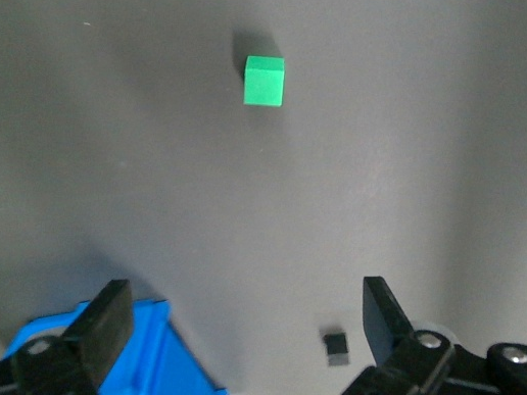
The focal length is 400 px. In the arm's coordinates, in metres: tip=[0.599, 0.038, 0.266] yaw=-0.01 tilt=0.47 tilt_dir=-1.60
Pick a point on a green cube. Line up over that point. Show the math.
Green cube: pixel (265, 70)
Where the gripper would land: (263, 84)
Offset right in the picture ≈ 0.001 m
Offset up in the picture ≈ 0.012 m
Picture right, in the arm's axes = (cos(yaw), sin(yaw)) = (cos(-0.01), sin(-0.01)) = (1.000, -0.010)
Picture up, in the arm's axes = (-sin(yaw), cos(yaw)) = (0.010, 1.000)
Move = offset right × picture right + offset up × picture up = 0.001 × (1.000, -0.010) + 0.012 × (0.010, 1.000) = (0.001, 0.012) m
Target = tip + move = (0.599, 0.038) + (0.001, 0.012) = (0.600, 0.050) m
Distance to move = √(0.001² + 0.012²) = 0.012 m
Lined up already (within 0.02 m)? 0.012 < 0.02, so yes
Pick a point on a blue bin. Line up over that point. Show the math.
Blue bin: pixel (155, 364)
Where the gripper would land: (263, 84)
Offset right in the picture ≈ -0.148 m
Offset up in the picture ≈ -0.356 m
Picture right, in the arm's axes = (cos(yaw), sin(yaw)) = (cos(-0.01), sin(-0.01)) = (1.000, -0.010)
Picture up, in the arm's axes = (-sin(yaw), cos(yaw)) = (0.010, 1.000)
Move = offset right × picture right + offset up × picture up = -0.148 × (1.000, -0.010) + (-0.356) × (0.010, 1.000) = (-0.152, -0.355) m
Target = tip + move = (0.599, 0.038) + (-0.152, -0.355) = (0.447, -0.317) m
Distance to move = √((-0.152)² + (-0.355)²) = 0.386 m
Lined up already (within 0.02 m)? 0.386 ≥ 0.02, so no
